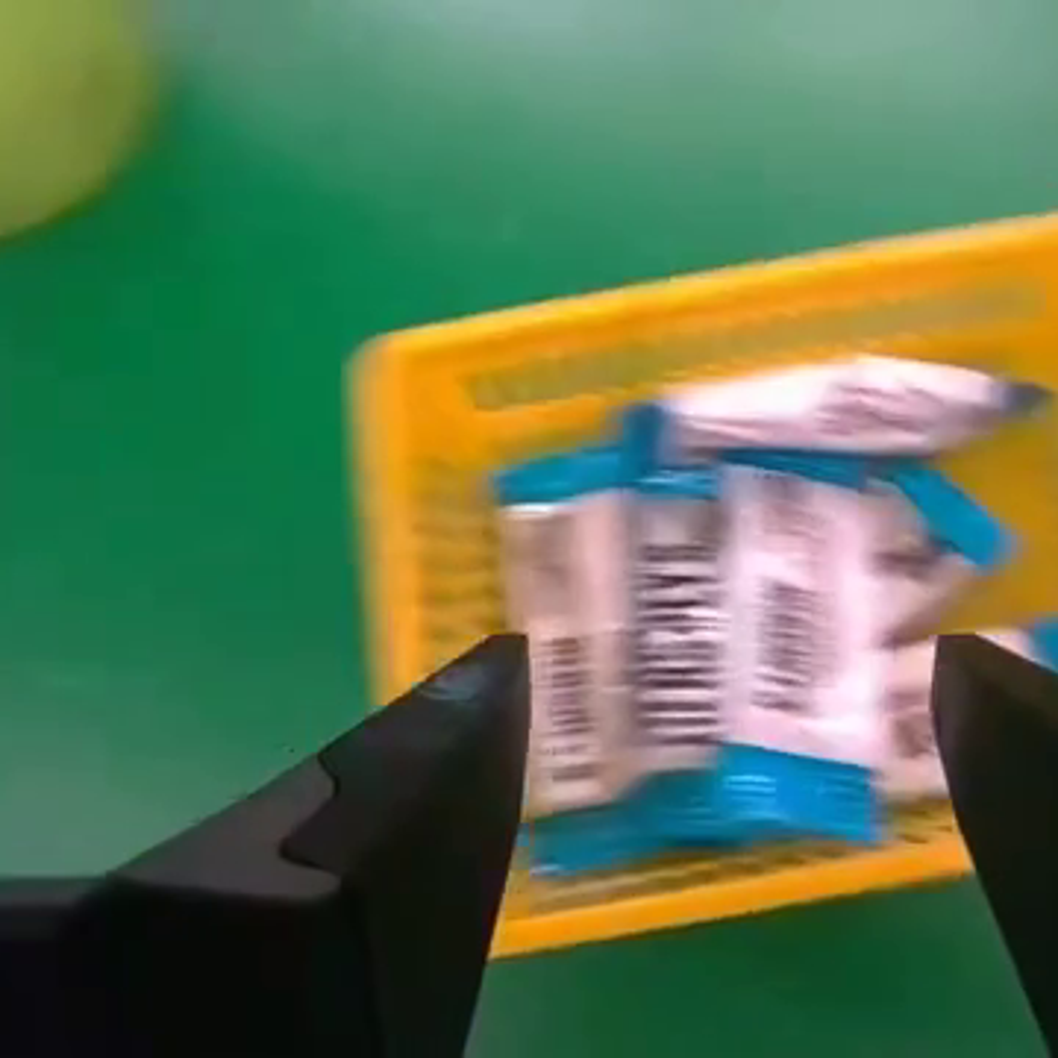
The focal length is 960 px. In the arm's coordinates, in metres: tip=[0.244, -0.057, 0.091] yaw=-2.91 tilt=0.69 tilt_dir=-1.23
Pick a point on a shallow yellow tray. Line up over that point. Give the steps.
Shallow yellow tray: at (759, 280)
Where the gripper would land: (756, 750)
Gap right in the picture ≈ 0.002 m
Gap up in the picture ≈ 0.087 m
Picture right, in the arm's axes = (cos(yaw), sin(yaw)) = (cos(-2.91), sin(-2.91)) = (-0.973, -0.230)
Picture up, in the arm's axes = (-sin(yaw), cos(yaw)) = (0.230, -0.973)
Move = gap right · picture right + gap up · picture up = 0.002 · (-0.973, -0.230) + 0.087 · (0.230, -0.973) = (0.018, -0.085) m
Target = tip + move = (0.244, -0.057) + (0.018, -0.085) = (0.262, -0.142) m
Distance to move = √(0.018² + (-0.085)²) = 0.087 m
Lined up already (within 0.02 m)? 0.087 ≥ 0.02, so no
